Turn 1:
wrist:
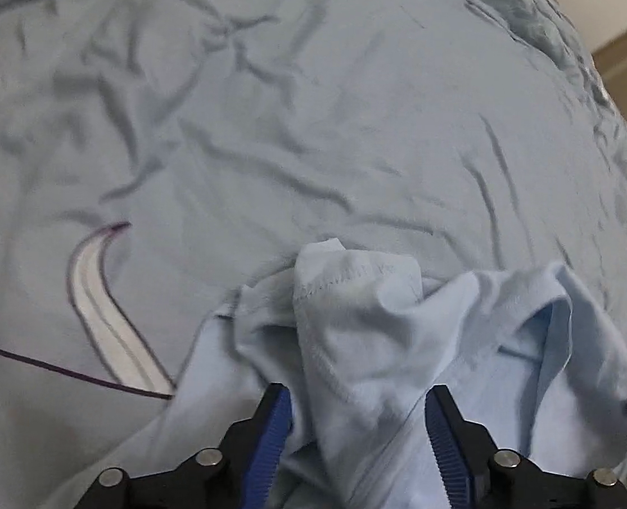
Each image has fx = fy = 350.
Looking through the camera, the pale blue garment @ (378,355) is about 0.13 metres away.
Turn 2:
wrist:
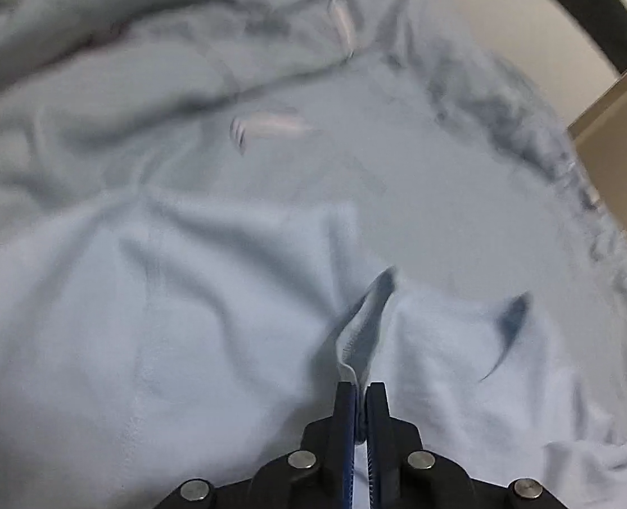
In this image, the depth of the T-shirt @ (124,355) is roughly 0.11 metres.
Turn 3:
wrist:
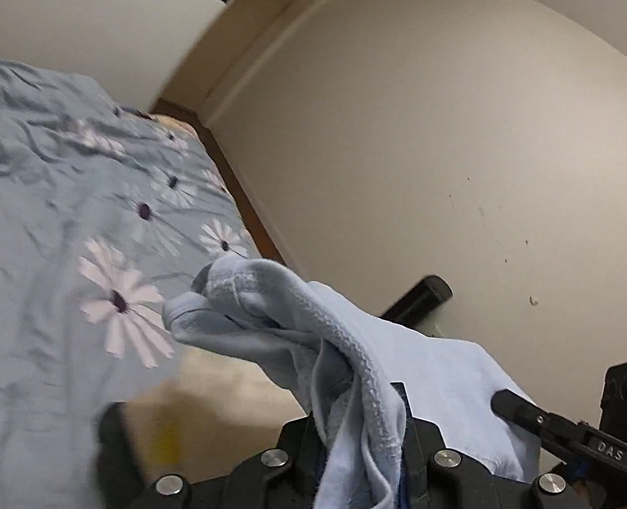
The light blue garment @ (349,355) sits 0.09 metres from the camera.
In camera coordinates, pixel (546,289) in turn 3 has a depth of 1.33 metres.
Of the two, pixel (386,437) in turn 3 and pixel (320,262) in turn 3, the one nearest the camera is pixel (386,437) in turn 3.
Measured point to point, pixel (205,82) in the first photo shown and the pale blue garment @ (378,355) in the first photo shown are 0.19 metres apart.
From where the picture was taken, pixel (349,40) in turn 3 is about 2.30 metres away.
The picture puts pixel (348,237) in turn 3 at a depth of 2.03 metres.
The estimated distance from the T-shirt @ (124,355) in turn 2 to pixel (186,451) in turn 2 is 0.04 metres.
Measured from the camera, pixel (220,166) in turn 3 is 2.72 metres away.
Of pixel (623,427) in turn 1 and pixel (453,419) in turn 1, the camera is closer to pixel (453,419) in turn 1.
